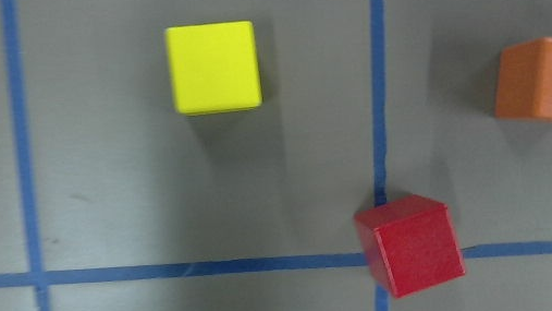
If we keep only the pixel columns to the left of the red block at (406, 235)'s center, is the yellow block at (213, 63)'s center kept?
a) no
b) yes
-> b)
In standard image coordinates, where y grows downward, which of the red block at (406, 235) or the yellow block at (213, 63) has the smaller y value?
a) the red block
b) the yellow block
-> b)
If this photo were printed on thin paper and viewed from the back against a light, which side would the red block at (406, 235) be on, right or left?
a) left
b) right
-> a)
